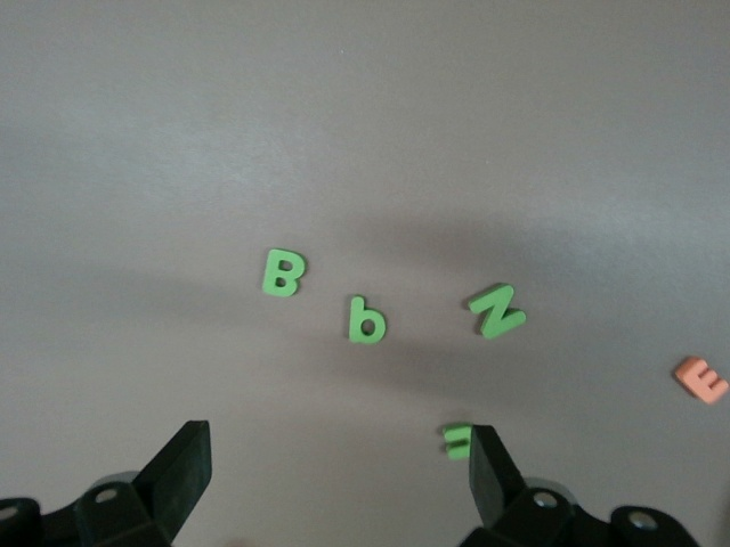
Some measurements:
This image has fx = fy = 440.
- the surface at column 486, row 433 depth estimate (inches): 5
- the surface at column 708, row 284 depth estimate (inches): 12
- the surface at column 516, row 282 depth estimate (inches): 12
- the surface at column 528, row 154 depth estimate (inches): 12
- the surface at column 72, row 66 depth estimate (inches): 11
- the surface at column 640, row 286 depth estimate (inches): 12
